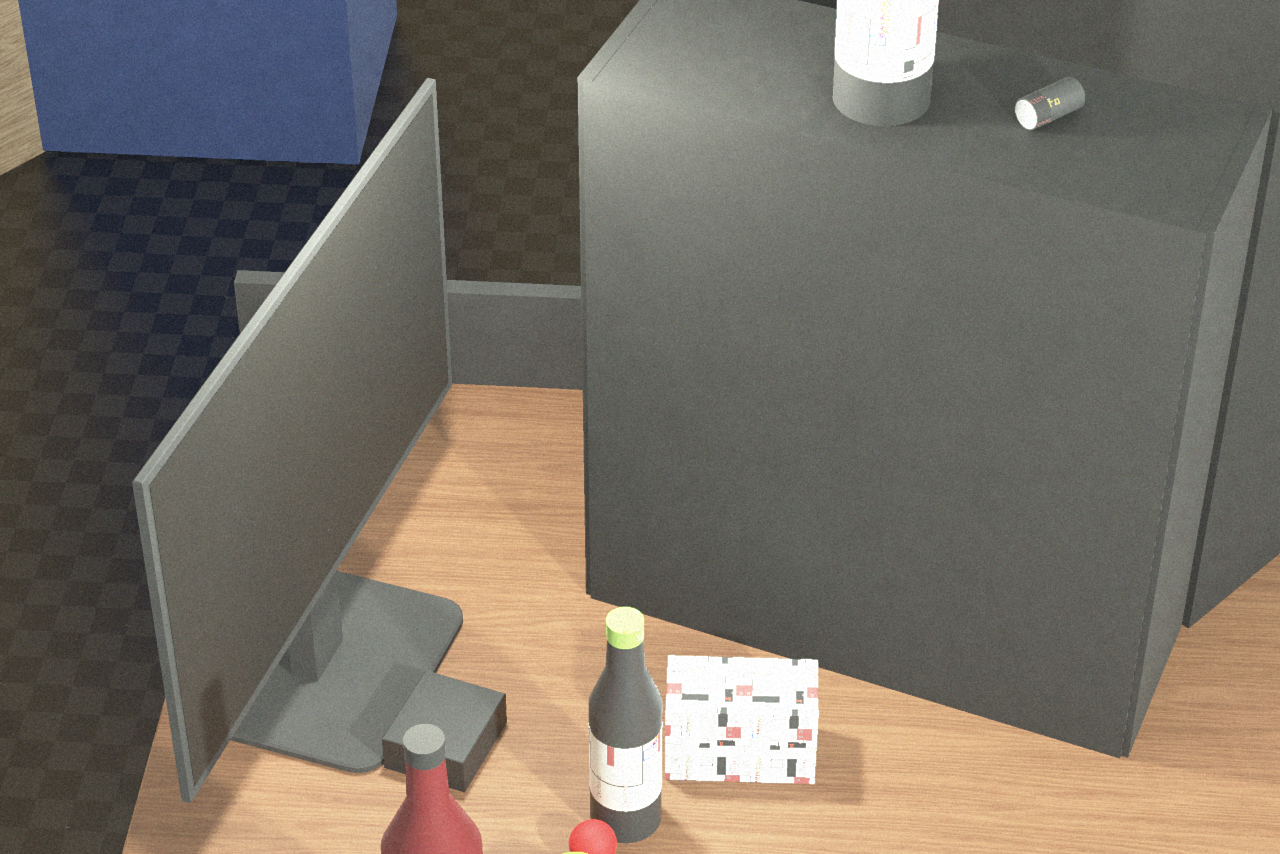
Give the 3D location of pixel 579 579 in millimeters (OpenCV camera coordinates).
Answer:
(-56, 140, 2605)

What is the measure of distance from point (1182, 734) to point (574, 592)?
22.03 inches

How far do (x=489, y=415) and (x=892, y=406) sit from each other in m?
0.600

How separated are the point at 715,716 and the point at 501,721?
0.203 m

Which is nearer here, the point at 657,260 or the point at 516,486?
the point at 657,260

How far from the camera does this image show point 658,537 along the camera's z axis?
2.501 m

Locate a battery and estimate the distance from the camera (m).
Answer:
[1049,103], 2.159 m

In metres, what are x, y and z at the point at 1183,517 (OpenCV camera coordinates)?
(0.452, 0.075, 2.353)

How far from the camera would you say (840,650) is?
8.185 feet

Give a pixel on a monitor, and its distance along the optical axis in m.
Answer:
(307, 486), 2.335 m

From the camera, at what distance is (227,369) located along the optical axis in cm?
212.4

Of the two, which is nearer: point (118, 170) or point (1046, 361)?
point (1046, 361)

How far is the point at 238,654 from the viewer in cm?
227.0

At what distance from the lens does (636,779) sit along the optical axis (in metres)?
2.314

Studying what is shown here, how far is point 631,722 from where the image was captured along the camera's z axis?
227.2cm

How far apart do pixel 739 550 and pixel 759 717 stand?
17.2cm

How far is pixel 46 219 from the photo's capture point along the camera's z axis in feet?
14.605

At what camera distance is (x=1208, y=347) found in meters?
2.211

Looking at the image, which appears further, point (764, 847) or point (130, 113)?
point (130, 113)
